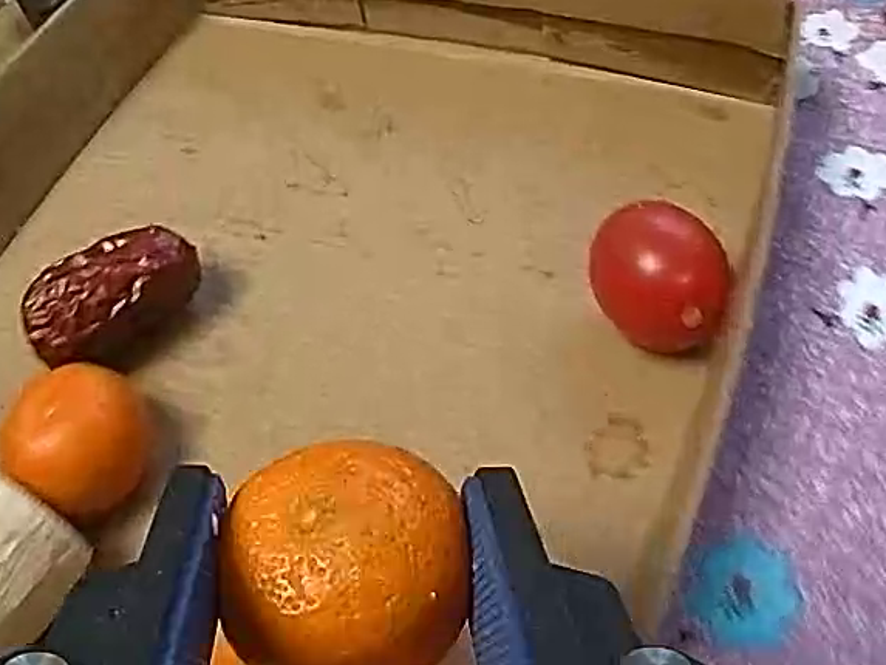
Give the horizontal direction the red tomato at (659,276) has to move in to be centred in the image.
Answer:
left
If the red tomato at (659,276) stays put, which way does the date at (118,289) go to reach it, right or left?
Answer:
right
Does the date come in narrower than 0.6 in?
Answer:
no
